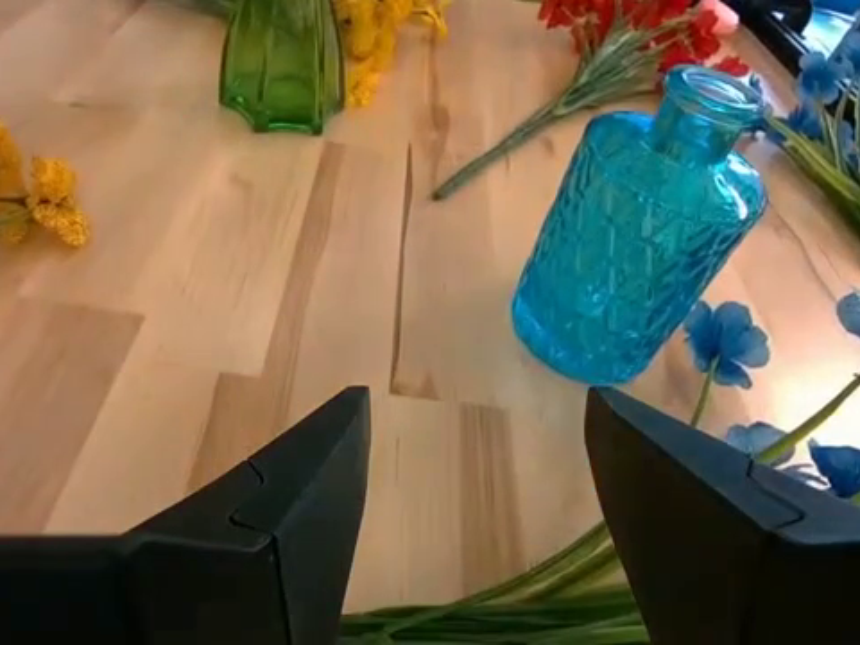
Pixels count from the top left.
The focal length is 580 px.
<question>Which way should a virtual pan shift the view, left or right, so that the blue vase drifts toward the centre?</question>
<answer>right</answer>
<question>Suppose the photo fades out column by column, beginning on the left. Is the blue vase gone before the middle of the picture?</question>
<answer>no</answer>
